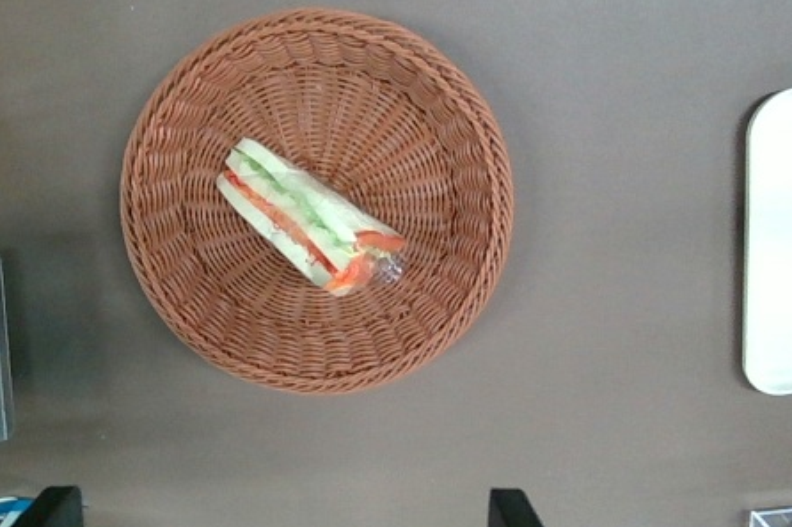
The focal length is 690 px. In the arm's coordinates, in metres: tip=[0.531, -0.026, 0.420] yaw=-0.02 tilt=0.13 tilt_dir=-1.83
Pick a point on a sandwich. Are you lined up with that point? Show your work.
Sandwich: pixel (308, 220)
Going straight down, the gripper lands at: (335, 224)
Offset right in the image: about -0.018 m
Offset up in the image: about 0.001 m
Image right, in the arm's axes = (cos(yaw), sin(yaw)) = (cos(-0.02), sin(-0.02)) = (1.000, -0.020)
Image up, in the arm's axes = (-sin(yaw), cos(yaw)) = (0.020, 1.000)
Move = offset right * image right + offset up * image up = -0.018 * (1.000, -0.020) + 0.001 * (0.020, 1.000) = (-0.018, 0.001) m
Goal = tip + move = (0.531, -0.026) + (-0.018, 0.001) = (0.513, -0.025) m
Length of the move = sqrt((-0.018)^2 + 0.001^2) = 0.018 m
Lined up (within 0.02 m)? 0.018 < 0.02, so yes
